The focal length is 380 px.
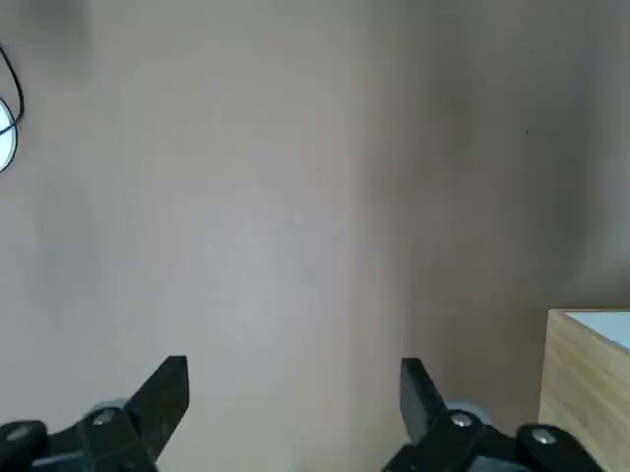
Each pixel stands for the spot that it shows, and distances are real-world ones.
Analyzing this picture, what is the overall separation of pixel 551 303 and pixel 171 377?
0.61 m

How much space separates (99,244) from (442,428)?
619mm

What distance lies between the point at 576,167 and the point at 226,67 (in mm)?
519

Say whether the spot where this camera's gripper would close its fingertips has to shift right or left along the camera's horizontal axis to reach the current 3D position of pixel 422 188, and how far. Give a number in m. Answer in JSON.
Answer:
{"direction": "right", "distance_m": 0.163}

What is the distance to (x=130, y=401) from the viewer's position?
0.359ft

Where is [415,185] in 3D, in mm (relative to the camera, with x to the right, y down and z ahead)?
(144, -82, 556)

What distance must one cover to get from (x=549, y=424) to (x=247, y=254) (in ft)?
1.74

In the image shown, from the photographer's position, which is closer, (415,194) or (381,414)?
(415,194)

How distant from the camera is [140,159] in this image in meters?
0.57

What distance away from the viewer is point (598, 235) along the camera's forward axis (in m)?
0.56

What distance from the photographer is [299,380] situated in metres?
0.61

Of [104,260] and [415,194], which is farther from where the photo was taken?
[104,260]

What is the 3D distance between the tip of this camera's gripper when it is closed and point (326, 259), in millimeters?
424

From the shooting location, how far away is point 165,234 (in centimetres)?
58.3

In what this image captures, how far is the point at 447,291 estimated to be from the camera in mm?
580

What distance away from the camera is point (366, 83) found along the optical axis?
53.5 cm

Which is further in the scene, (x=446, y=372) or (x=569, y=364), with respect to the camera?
(x=446, y=372)

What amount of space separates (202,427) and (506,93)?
70.0cm

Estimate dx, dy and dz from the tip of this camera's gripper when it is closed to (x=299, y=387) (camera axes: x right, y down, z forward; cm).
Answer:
(-1.9, 18.7, 46.1)

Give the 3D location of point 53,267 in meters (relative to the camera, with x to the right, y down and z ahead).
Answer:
(-0.417, 0.042, 0.600)

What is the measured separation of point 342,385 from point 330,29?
533 millimetres

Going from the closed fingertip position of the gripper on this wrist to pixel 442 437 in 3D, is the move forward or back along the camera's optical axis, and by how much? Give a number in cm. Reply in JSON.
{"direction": "back", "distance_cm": 6.5}

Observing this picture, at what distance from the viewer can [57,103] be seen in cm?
55.7

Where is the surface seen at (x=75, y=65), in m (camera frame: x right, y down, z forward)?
(-0.349, -0.255, 0.547)

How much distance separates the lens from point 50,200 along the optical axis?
58.2 centimetres
